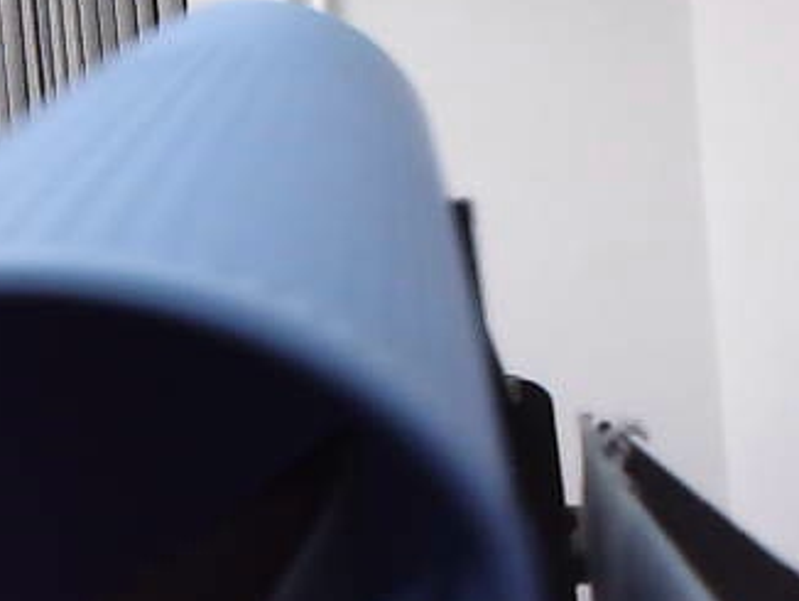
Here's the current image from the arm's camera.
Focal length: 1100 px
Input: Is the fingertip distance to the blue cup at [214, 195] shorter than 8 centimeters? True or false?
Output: true
